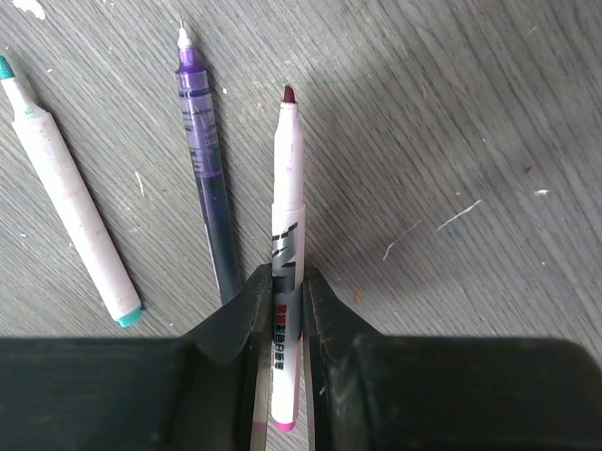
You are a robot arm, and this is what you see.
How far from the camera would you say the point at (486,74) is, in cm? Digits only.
10.8
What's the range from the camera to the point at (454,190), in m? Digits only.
0.126
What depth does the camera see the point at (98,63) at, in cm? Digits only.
12.6
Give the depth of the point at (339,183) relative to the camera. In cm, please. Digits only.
13.2
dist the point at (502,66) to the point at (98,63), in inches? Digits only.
4.9
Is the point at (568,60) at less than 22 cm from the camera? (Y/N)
Y.
